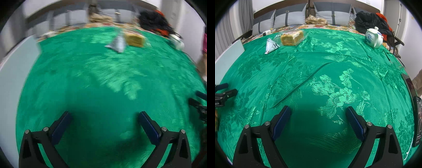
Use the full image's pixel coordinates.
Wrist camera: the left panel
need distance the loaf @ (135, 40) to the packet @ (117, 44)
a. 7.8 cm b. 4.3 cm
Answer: a. 7.8 cm
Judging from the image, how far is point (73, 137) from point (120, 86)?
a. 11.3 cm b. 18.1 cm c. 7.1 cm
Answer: a. 11.3 cm
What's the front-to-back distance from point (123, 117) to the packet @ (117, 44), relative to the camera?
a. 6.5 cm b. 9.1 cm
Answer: b. 9.1 cm
